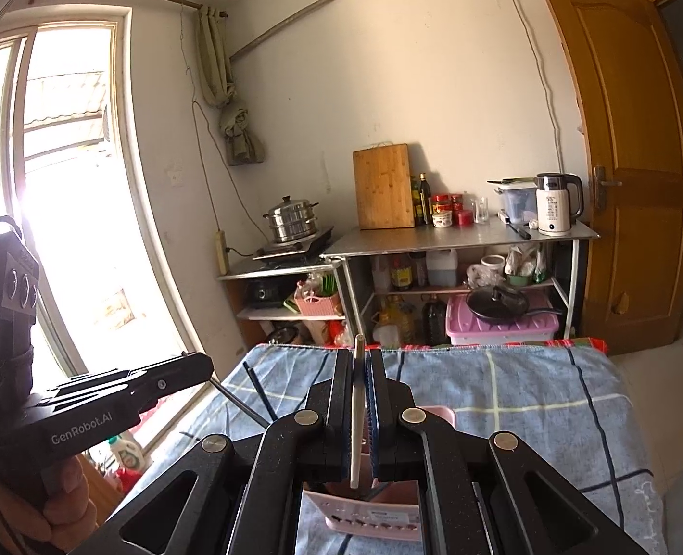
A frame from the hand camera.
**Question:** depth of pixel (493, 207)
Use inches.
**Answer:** 53.8 inches.

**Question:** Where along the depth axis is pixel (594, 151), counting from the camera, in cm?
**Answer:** 79.7 centimeters.

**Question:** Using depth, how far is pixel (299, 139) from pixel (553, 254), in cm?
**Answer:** 155.3 centimeters.

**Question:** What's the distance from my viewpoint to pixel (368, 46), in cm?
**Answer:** 126.3 centimeters.

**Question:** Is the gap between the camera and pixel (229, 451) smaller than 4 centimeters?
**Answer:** Nope.

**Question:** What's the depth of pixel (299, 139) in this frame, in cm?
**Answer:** 160.9 centimeters.

